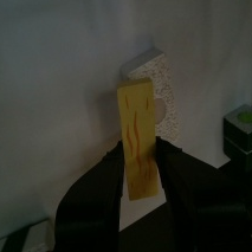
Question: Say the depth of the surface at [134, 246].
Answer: 23.6 centimetres or so.

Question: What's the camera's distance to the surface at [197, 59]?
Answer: Estimated at 17.2 centimetres.

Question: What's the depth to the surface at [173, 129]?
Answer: It's 17.1 centimetres away.

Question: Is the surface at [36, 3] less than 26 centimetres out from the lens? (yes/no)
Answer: yes

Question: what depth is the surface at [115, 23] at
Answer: 14.5 centimetres.

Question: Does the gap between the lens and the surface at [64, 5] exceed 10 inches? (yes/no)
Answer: no

